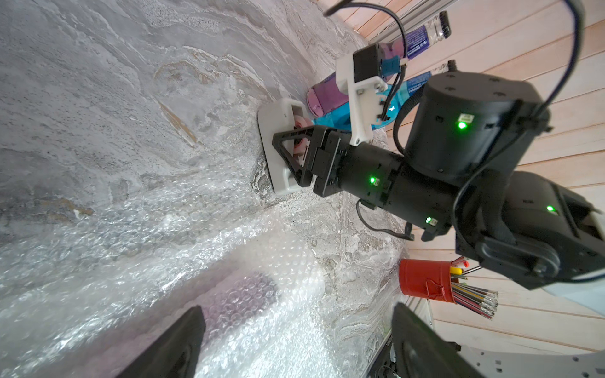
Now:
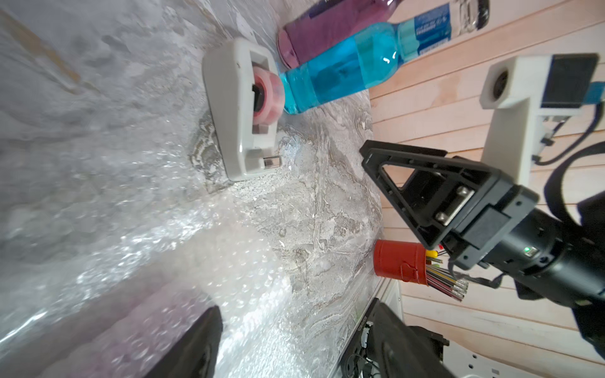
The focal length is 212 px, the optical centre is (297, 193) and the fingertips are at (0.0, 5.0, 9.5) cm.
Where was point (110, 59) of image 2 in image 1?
[210, 126]
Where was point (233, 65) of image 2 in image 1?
[282, 116]
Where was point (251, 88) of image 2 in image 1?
[293, 129]
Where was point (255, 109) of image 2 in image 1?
[295, 143]
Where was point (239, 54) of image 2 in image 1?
[284, 107]
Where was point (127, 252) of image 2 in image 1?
[221, 242]
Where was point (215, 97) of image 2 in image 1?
[268, 142]
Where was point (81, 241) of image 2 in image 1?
[196, 235]
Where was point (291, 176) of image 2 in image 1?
[320, 198]
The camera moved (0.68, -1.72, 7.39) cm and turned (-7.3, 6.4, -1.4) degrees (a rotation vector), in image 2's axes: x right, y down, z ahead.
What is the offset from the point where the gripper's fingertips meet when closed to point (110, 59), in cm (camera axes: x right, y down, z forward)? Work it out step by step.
Same point in image 1: (210, 126)
Lens distortion: small
Without the rotation = (210, 126) rotated by (7.3, -6.4, 1.4) degrees = (177, 87)
Parallax in x = 177 − 110 = 67 px
Pixels from centre = 177 − 297 = -120 px
Depth = (focal length × move right − pixels from centre × move ahead) ÷ parallax = (212 × 0.68 − (-120) × 7.39) ÷ 67 = (144.16 − (-886.8)) ÷ 67 = 1030.96 ÷ 67 = 15.4 cm
Right of the camera ≈ -13.6 cm
Down from the camera ≈ -9.1 cm
From the fingertips = (right, down, depth) − fingertips = (-13.6, -9.1, 15.4) − (0.0, 5.0, 9.5) = (-13.6, -14.1, 5.9) cm
Between the fingers? no
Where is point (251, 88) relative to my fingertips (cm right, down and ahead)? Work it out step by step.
Same point in image 1: (293, 129)
Lens distortion: small
Without the rotation = (293, 129) rotated by (7.3, -6.4, 1.4) degrees = (270, 97)
Parallax in x = 270 − 251 = 19 px
Pixels from centre = 270 − 297 = -27 px
Depth = (focal length × move right − pixels from centre × move ahead) ÷ parallax = (212 × 0.68 − (-27) × 7.39) ÷ 19 = (144.16 − (-199.53)) ÷ 19 = 343.69 ÷ 19 = 18.1 cm
Right of the camera ≈ -3.9 cm
Down from the camera ≈ -8.4 cm
From the fingertips = (right, down, depth) − fingertips = (-3.9, -8.4, 18.1) − (0.0, 5.0, 9.5) = (-3.9, -13.4, 8.6) cm
Between the fingers? no
